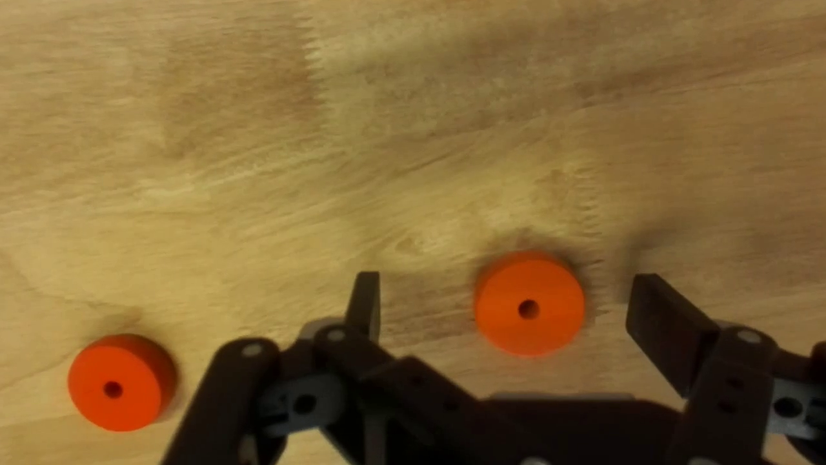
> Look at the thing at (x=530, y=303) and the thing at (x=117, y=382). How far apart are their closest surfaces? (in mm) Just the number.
117
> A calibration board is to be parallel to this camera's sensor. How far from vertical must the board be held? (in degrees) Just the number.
77
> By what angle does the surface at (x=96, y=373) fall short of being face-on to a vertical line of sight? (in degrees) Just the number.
1
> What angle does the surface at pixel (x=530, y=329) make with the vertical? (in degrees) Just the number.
86
